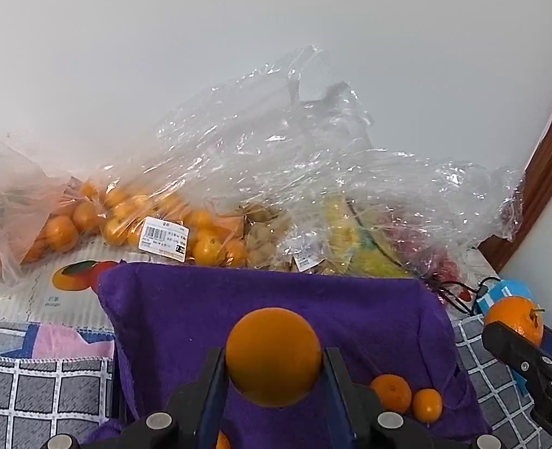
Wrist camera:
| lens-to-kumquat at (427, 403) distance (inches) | 10.0 |
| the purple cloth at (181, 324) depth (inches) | 11.3 |
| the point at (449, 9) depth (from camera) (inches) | 13.1 |
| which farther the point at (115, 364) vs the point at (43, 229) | point at (43, 229) |
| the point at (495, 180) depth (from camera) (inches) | 17.8 |
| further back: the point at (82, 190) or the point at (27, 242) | point at (82, 190) |
